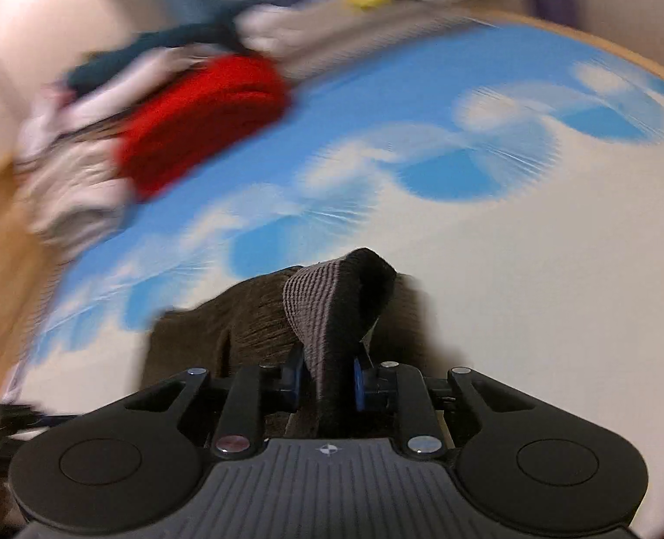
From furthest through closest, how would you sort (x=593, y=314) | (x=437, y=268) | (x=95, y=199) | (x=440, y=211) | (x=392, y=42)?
(x=392, y=42) > (x=95, y=199) > (x=440, y=211) > (x=437, y=268) > (x=593, y=314)

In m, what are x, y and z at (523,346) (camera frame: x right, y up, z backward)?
(0.161, -0.064, -0.235)

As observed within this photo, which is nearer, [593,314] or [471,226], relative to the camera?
[593,314]

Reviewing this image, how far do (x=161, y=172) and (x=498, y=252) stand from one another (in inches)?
38.34

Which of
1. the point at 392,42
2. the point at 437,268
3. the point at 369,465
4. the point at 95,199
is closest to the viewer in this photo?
the point at 369,465

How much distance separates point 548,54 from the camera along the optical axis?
0.52 meters

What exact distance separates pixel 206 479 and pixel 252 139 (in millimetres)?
906

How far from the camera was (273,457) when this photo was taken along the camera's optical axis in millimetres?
53

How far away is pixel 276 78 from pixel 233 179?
1.149 feet

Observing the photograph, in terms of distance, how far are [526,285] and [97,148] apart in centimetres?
120.6

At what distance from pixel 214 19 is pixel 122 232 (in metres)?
0.73

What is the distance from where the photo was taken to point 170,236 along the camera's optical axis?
667 mm

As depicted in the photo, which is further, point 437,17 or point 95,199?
point 437,17

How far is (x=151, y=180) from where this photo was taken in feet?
3.00

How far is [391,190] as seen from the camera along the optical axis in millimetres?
441

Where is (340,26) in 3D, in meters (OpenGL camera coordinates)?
(0.033, 0.978, -1.046)

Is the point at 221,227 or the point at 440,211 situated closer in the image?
the point at 440,211

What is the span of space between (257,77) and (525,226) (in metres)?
0.78

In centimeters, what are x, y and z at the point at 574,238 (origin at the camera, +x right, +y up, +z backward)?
(25.0, 3.3, -26.7)

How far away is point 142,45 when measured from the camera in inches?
30.07

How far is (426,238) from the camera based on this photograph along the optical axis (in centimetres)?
35.8

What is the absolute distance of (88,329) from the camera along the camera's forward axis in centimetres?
59.5

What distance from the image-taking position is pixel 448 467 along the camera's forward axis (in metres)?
0.05
